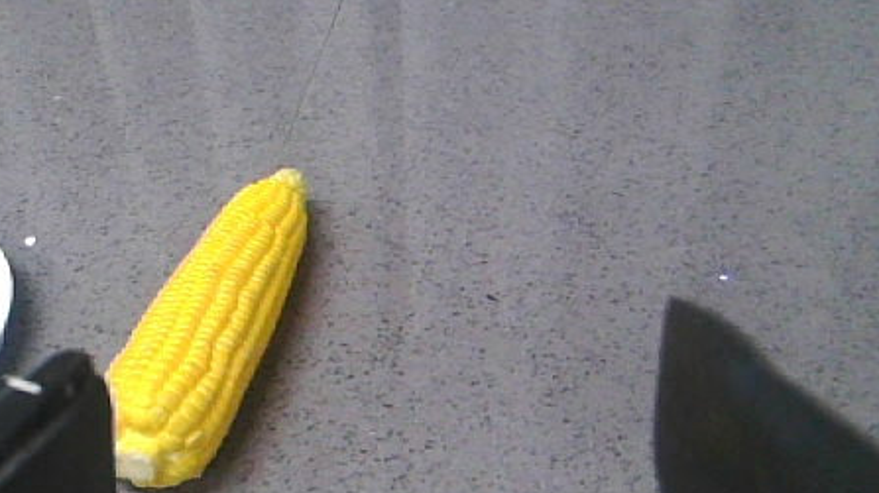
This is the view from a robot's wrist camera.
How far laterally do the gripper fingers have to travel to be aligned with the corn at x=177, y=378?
From here, 7.3 cm left.
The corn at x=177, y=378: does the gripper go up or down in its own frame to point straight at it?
The gripper should go down.
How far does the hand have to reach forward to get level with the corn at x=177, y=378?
The corn at x=177, y=378 is 19.6 cm ahead.
